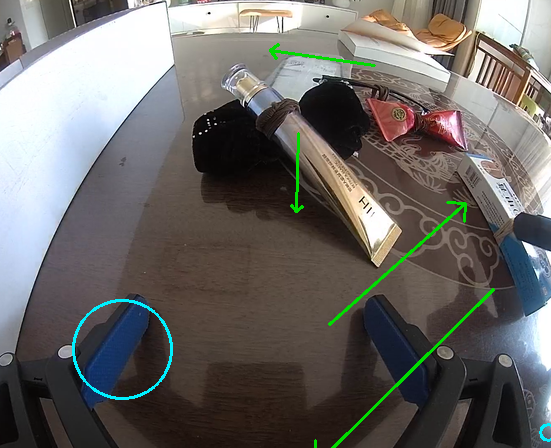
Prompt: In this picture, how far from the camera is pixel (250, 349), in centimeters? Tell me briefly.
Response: 10.9 cm.

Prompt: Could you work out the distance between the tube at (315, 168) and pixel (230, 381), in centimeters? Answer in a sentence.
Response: They're about 11.8 cm apart.

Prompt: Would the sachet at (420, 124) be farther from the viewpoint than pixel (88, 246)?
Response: yes

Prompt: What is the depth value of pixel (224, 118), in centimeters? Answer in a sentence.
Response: It's 15.3 cm away.

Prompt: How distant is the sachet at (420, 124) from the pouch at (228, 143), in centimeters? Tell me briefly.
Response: Approximately 18.9 cm.

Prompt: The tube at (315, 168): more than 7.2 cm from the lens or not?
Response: yes

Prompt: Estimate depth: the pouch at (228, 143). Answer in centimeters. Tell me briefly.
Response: About 14.9 cm from the camera.

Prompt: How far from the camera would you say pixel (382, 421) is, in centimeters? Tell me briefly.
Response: 8.8 cm.

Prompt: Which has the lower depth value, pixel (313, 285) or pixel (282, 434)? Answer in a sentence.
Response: Pixel (282, 434) is nearer.

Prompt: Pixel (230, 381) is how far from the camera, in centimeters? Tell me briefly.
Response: Close to 10.0 cm.

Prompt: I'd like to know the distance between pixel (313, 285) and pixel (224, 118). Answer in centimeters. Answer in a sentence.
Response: I get 11.5 cm.

